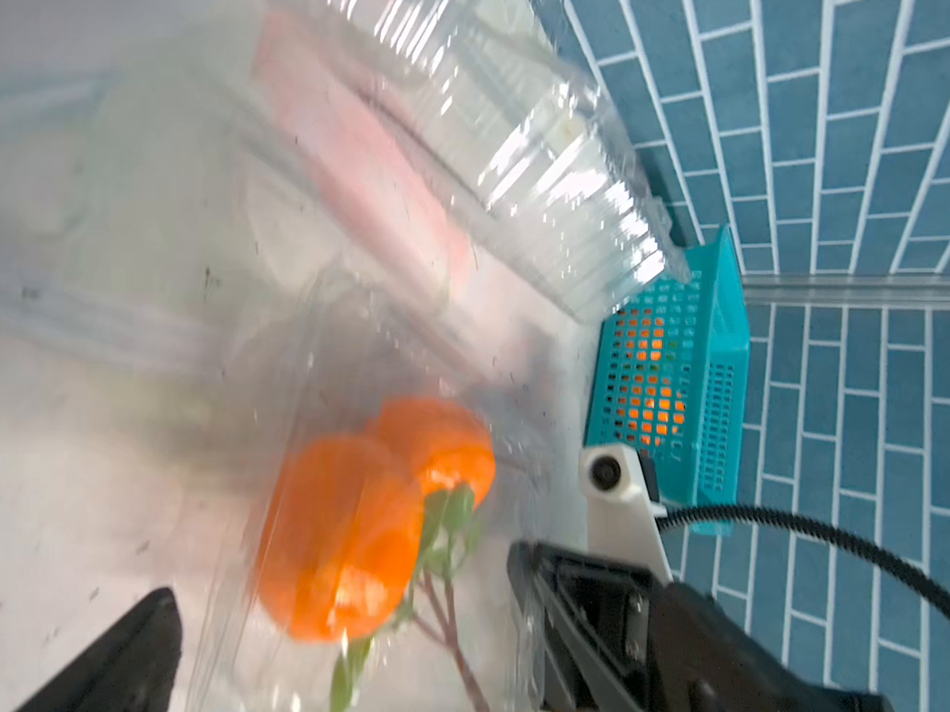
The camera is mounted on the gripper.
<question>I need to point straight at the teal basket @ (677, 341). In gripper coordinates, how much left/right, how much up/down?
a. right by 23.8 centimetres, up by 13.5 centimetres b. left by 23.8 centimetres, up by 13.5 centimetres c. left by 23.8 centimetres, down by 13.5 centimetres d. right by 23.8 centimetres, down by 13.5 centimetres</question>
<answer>d.</answer>
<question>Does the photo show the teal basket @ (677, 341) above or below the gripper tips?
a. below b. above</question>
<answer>b.</answer>
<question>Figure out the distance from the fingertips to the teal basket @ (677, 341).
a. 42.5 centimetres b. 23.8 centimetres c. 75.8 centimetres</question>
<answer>a.</answer>
